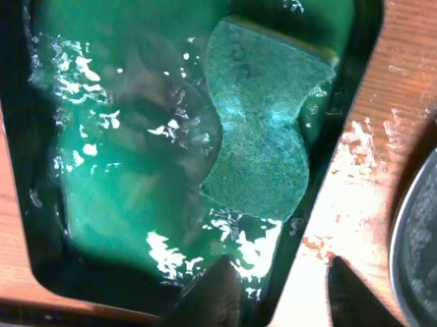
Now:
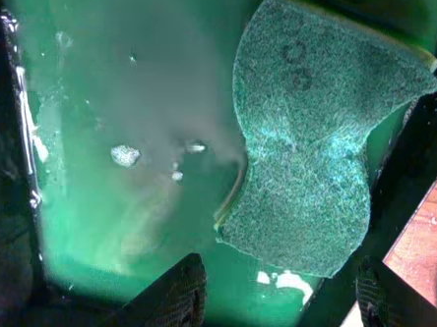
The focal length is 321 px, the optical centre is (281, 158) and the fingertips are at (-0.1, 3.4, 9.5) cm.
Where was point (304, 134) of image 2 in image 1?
[250, 109]
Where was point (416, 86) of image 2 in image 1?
[321, 75]
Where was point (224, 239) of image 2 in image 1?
[206, 192]
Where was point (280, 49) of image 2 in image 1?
[230, 52]
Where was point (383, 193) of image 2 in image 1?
[318, 153]
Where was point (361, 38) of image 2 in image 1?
[281, 44]
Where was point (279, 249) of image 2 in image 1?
[243, 199]
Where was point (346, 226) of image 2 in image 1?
[292, 178]
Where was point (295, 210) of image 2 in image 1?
[251, 166]
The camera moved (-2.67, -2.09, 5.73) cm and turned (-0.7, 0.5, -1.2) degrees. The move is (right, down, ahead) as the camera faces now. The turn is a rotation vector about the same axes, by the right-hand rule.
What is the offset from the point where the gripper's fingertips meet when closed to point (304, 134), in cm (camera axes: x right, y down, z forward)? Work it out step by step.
Same point in image 1: (250, 109)
Lens distortion: small
Corrected for the turn = (250, 109) rotated by (0.7, -0.5, 1.2) degrees = (248, 104)
Parallax in x = 248 - 304 = -56 px
Pixels from centre = 248 - 281 = -33 px
Depth = (focal length · move right - pixels from centre · move ahead) / parallax = (321 · (-2.67) - (-33) · 5.73) / (-56) = (-857.07 - (-189.09)) / (-56) = -667.98 / (-56) = 11.9 cm
Right of the camera = (x - centre x) · depth / focal length = (304 - 281) · 11.9 / 321 = 0.9 cm
Down from the camera = (y - centre y) · depth / focal length = (134 - 158) · 11.9 / 321 = -0.9 cm
Offset = (right, down, depth) - fingertips = (0.9, -0.9, 11.9) - (-0.1, 3.4, 9.5) = (1.0, -4.3, 2.4) cm
If I closed now, would that point be between the fingertips? no
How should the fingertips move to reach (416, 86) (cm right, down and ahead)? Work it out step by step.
Same point in image 1: (321, 75)
Lens distortion: small
Corrected for the turn = (321, 75) rotated by (0.7, -0.5, 1.2) degrees = (320, 72)
Parallax in x = 320 - 416 = -96 px
Pixels from centre = 320 - 281 = 39 px
Depth = (focal length · move right - pixels from centre · move ahead) / parallax = (321 · (-2.67) - 39 · 5.73) / (-96) = (-857.07 - 223.47) / (-96) = -1080.54 / (-96) = 11.3 cm
Right of the camera = (x - centre x) · depth / focal length = (416 - 281) · 11.3 / 321 = 4.8 cm
Down from the camera = (y - centre y) · depth / focal length = (86 - 158) · 11.3 / 321 = -2.5 cm
Offset = (right, down, depth) - fingertips = (4.8, -2.5, 11.3) - (-0.1, 3.4, 9.5) = (4.9, -5.9, 1.8) cm
If I closed now, would that point be between the fingertips? no
